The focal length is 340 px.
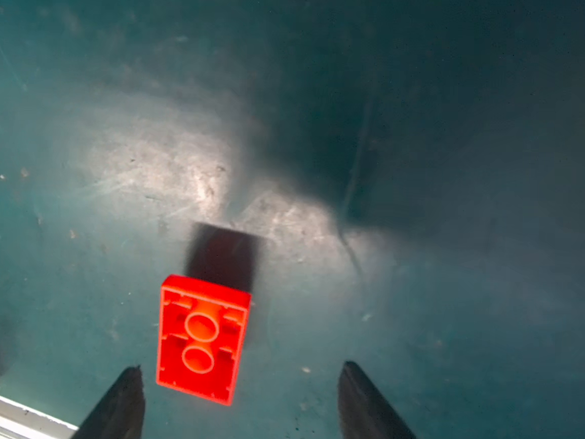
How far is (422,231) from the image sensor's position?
5.08 inches

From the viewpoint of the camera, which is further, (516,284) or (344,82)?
(516,284)

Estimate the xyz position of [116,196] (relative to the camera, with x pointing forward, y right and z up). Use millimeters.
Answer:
(127, -71, 9)

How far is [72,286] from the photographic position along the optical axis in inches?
5.80

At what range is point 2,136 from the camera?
0.117m

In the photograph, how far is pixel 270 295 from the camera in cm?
14.4

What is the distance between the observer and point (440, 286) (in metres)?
0.139

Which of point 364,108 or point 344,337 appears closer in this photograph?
point 364,108

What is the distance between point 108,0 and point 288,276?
112mm

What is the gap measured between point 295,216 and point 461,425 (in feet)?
0.380

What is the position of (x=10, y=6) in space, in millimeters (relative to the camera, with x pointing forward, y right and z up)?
(97, -96, 68)

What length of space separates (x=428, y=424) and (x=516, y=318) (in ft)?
0.201

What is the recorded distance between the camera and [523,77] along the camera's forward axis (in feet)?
0.352

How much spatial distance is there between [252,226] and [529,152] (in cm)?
9.0

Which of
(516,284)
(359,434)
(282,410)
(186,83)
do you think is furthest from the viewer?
(282,410)

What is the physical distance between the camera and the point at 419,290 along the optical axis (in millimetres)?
140

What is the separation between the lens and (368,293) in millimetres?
141

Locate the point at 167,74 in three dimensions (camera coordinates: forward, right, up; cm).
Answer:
(10.6, -4.2, 4.6)

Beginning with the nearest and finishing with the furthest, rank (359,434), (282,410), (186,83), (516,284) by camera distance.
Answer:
1. (359,434)
2. (186,83)
3. (516,284)
4. (282,410)

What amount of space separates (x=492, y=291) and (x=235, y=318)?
3.62 inches

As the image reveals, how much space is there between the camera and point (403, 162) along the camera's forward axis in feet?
0.389

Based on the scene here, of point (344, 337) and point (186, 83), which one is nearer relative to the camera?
point (186, 83)
